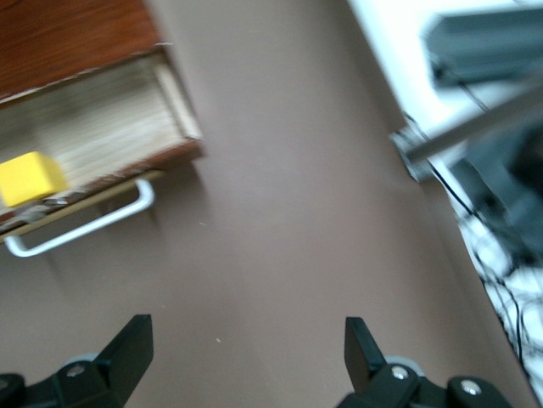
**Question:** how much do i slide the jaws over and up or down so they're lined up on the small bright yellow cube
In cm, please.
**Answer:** 25.8cm to the left, 6.8cm up

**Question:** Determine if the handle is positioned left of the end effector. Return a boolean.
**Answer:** True

